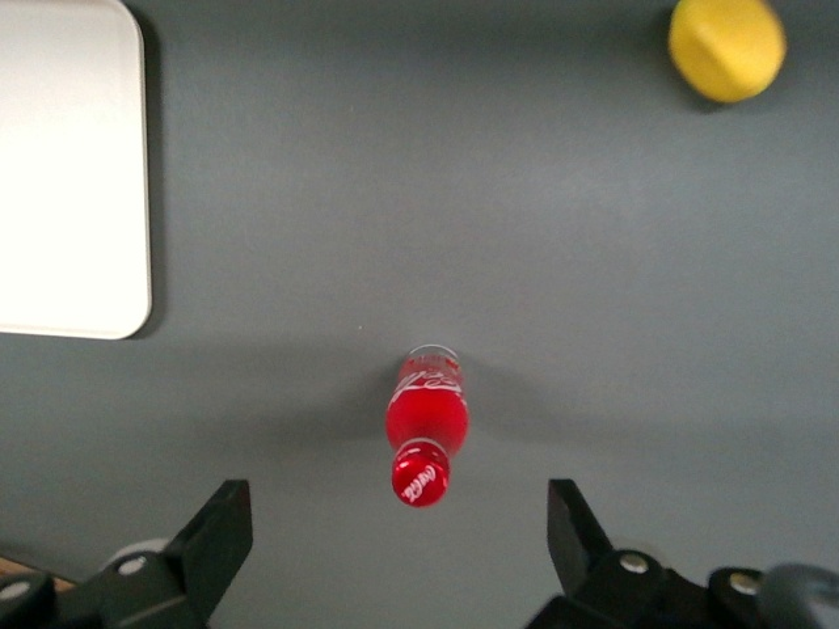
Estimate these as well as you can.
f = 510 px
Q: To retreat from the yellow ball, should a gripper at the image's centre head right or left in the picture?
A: left
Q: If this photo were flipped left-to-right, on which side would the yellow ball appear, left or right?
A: left
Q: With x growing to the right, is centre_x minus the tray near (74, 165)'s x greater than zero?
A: yes
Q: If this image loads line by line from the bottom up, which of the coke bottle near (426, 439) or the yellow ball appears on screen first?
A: the coke bottle
